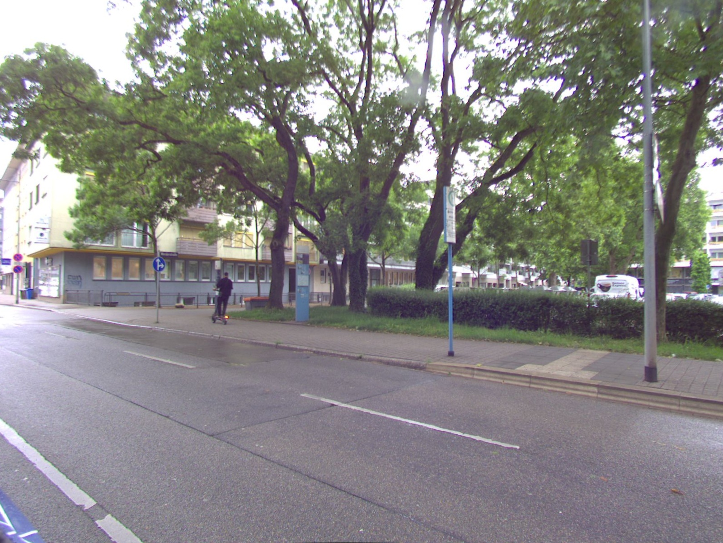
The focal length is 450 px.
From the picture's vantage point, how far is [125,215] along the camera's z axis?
25105 millimetres

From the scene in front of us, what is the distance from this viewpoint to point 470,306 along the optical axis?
15.7 m

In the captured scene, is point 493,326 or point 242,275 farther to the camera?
point 242,275

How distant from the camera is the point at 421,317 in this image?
16100 millimetres

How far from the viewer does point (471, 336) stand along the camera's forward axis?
11973mm

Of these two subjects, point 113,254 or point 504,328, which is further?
point 113,254

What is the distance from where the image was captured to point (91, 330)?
15539 mm

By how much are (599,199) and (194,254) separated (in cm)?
3003

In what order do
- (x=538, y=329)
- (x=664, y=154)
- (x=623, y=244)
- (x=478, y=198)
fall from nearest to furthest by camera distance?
(x=538, y=329) < (x=478, y=198) < (x=664, y=154) < (x=623, y=244)

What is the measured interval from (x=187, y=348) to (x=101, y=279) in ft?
88.7

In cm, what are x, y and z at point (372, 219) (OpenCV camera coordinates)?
(43, -214, 1904)

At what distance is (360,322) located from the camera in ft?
51.2

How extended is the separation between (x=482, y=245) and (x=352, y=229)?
7.48m

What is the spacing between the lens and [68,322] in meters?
18.3

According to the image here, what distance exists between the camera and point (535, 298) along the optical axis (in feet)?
45.3

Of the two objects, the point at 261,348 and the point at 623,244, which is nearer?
the point at 261,348

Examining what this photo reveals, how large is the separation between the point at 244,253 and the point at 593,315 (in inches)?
1361

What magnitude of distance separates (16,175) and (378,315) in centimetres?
5962

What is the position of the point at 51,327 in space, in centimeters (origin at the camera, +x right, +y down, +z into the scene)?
(-1130, 200, 1614)

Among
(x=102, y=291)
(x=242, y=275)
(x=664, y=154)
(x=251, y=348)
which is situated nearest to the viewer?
(x=251, y=348)

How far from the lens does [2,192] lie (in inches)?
2610

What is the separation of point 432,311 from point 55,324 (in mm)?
14483

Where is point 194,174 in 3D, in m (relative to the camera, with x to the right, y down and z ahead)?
(-8.08, -4.53, 21.56)
